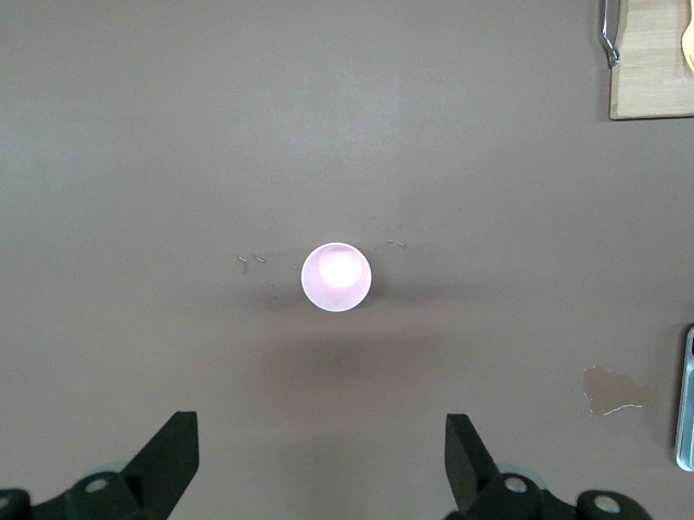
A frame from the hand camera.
Query: What is the true 3D distance from the cup at (336,277) to pixel (622,26)?
Result: 44.3 cm
Query: How far from pixel (0,217) is pixel (371,428)?
Result: 56.6 cm
Query: Let me know the depth of the cup at (336,277).
Result: 53.3 cm
Query: What depth does the camera see pixel (0,217) at?
Result: 54.4 cm
Query: Less than 100 cm from the camera: is that where pixel (76,213) is?
Result: yes
Query: Tell me the distance from the camera to pixel (50,329).
Result: 57.0 cm
